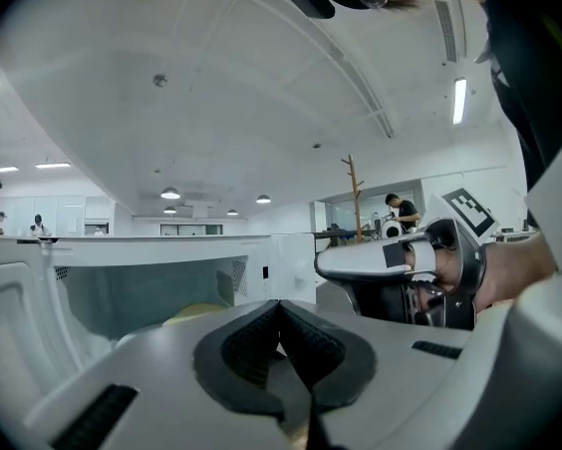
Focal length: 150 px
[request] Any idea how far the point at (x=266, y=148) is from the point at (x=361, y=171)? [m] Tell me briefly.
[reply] Just about 2.74 m.
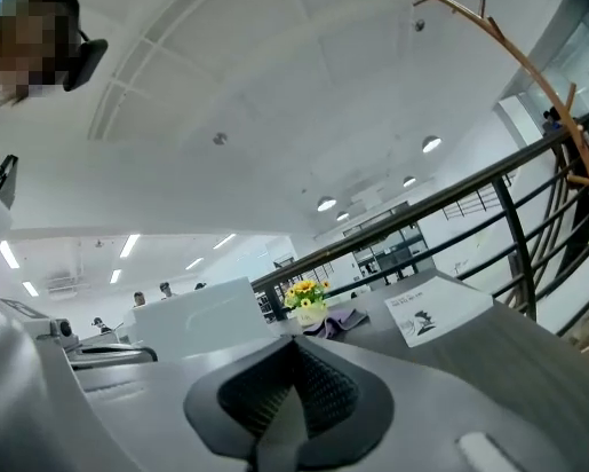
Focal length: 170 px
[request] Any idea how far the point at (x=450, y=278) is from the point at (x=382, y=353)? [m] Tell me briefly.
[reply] Just about 0.32 m.
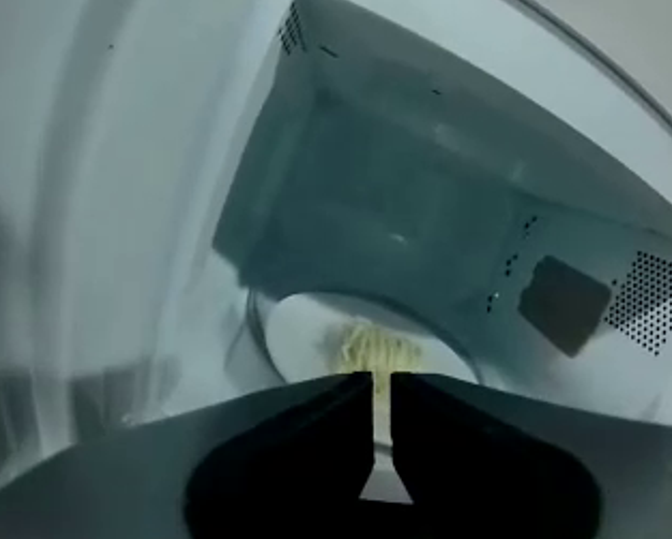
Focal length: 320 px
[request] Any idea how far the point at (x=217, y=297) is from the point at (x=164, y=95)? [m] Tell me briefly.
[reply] Just about 0.17 m.
